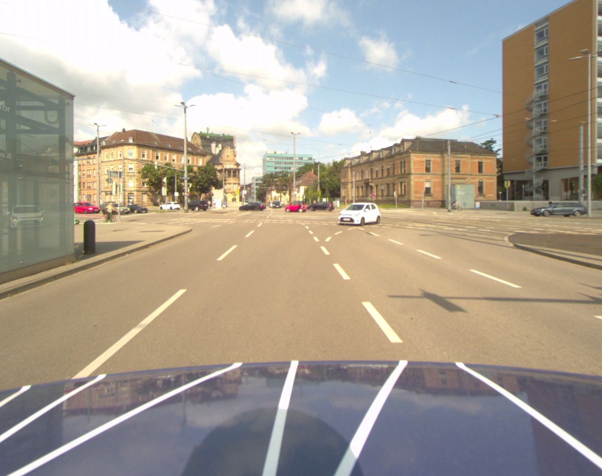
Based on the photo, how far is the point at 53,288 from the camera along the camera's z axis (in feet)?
22.0

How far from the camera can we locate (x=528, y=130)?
6584 cm

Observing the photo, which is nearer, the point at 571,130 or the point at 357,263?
the point at 357,263

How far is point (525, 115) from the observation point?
66.0 metres

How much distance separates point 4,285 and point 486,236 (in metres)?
16.9

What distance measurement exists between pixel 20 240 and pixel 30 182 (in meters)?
1.22

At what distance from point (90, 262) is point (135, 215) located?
98.3 feet

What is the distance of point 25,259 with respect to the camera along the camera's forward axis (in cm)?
653

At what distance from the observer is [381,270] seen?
25.6 feet

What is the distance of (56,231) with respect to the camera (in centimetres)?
742

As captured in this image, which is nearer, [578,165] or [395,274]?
[395,274]

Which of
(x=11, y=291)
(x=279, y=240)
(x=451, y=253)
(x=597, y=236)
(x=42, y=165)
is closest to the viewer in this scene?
(x=11, y=291)

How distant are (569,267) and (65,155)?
12837 millimetres

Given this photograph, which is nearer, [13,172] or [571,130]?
[13,172]

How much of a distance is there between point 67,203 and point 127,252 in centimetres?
308

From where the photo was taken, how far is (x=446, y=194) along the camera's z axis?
200ft

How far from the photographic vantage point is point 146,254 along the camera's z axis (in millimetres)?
10738

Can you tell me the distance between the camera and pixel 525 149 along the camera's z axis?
220 ft

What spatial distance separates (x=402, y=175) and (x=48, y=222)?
62784 millimetres

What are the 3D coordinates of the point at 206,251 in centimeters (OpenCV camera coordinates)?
(-328, 42, 1120)

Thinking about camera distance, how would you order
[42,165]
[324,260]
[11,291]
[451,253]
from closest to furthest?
[11,291] → [42,165] → [324,260] → [451,253]

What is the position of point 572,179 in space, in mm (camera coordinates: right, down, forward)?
(50892, -11053, 60235)

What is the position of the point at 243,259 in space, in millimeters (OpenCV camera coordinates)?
(-1703, 588, 9640)
